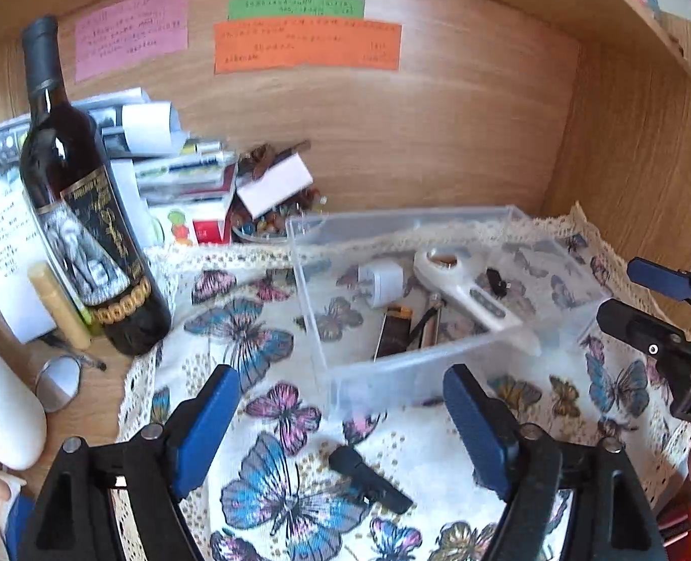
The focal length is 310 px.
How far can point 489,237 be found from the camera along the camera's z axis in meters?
0.370

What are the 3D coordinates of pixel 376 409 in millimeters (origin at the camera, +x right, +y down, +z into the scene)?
(21, 89, 199)

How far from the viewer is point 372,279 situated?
0.266 meters

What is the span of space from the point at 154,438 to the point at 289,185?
0.889 ft

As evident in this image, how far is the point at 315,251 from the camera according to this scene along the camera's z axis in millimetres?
313

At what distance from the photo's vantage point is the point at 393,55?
0.951ft

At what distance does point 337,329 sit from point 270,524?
0.547 feet

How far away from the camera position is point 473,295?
0.271 m

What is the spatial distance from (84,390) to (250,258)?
214mm

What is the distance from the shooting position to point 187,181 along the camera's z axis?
221mm

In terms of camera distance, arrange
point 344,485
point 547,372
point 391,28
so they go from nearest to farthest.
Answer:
point 344,485 < point 547,372 < point 391,28

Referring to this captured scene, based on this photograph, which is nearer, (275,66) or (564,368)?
(564,368)

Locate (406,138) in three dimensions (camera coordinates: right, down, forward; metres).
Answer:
(0.079, -0.184, 0.365)

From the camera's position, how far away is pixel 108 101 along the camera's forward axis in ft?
0.496

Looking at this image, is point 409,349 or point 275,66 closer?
point 409,349

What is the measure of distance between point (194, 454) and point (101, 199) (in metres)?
0.184

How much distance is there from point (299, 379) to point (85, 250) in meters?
0.184

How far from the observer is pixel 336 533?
13.9 centimetres

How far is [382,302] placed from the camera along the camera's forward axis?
0.906ft

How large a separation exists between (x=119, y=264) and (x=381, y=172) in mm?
324

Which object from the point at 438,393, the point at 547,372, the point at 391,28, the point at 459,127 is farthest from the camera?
the point at 459,127

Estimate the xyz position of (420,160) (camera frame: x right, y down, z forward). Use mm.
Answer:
(102, -162, 390)

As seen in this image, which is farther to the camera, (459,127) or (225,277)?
(459,127)
